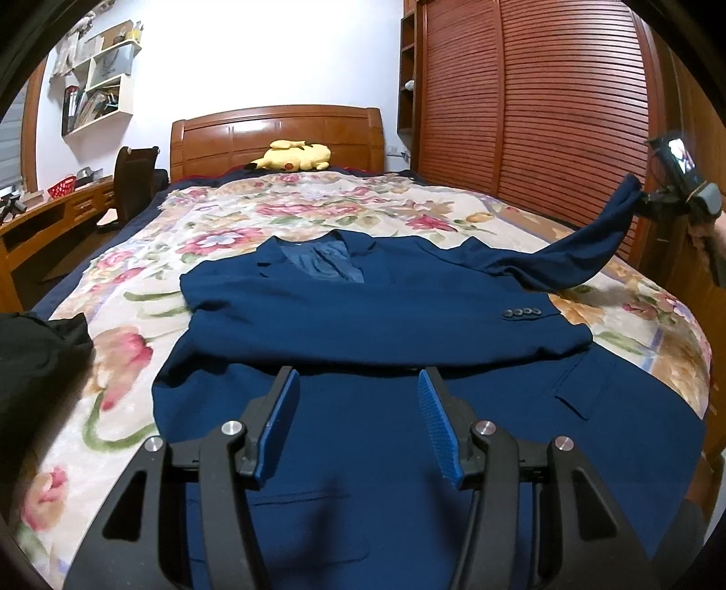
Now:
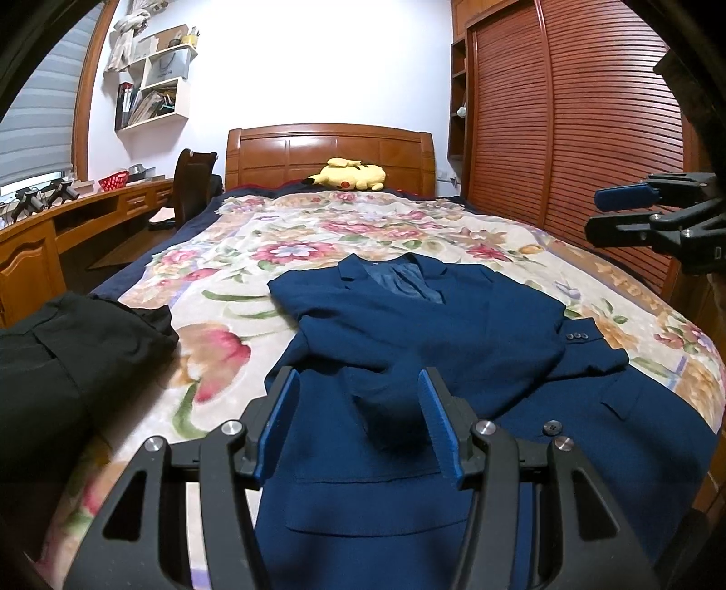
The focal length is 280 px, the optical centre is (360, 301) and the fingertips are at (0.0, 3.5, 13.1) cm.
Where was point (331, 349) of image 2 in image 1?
[216, 345]
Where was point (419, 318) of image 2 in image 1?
[326, 302]
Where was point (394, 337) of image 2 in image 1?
[287, 326]
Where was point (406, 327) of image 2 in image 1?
[304, 315]
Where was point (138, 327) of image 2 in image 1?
[48, 340]
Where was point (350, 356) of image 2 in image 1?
[233, 352]
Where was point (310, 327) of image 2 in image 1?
[198, 322]
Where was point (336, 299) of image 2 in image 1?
[227, 289]
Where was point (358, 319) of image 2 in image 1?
[246, 309]
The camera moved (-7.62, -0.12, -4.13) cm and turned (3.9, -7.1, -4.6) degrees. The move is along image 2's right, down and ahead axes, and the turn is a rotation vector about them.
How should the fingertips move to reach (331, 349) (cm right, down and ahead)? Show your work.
Same point in image 1: (216, 345)
Lens distortion: too large to triangulate
Depth by eye ~ 27.6 cm
Right of the camera = (x - centre x) * depth / focal length = (331 - 360) * 27.6 / 280 = -2.9 cm
Down from the camera = (y - centre y) * depth / focal length = (349 - 301) * 27.6 / 280 = 4.7 cm
From the fingertips = (right, down, depth) - fingertips = (-2.9, 4.7, 27.6) - (0.0, 3.5, 13.1) = (-2.9, 1.2, 14.5) cm
Between the fingers? no
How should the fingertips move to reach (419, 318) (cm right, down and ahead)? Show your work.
Same point in image 1: (326, 302)
Lens distortion: small
Without the rotation = (326, 302) rotated by (-3.9, 7.1, 4.6) degrees = (360, 320)
Shift in x = 360 - 419 = -59 px
Pixels from centre = 360 - 360 = 0 px
Depth = (focal length * move right - pixels from centre * move ahead) / shift = (280 * (-7.62) - 0 * (-4.13)) / (-59) = (-2133.6 - 0) / (-59) = -2133.6 / (-59) = 36.2 cm
Right of the camera = (x - centre x) * depth / focal length = (419 - 360) * 36.2 / 280 = 7.6 cm
Down from the camera = (y - centre y) * depth / focal length = (318 - 301) * 36.2 / 280 = 2.2 cm
From the fingertips = (right, down, depth) - fingertips = (7.6, 2.2, 36.2) - (0.0, 3.5, 13.1) = (7.6, -1.3, 23.1) cm
Between the fingers? no
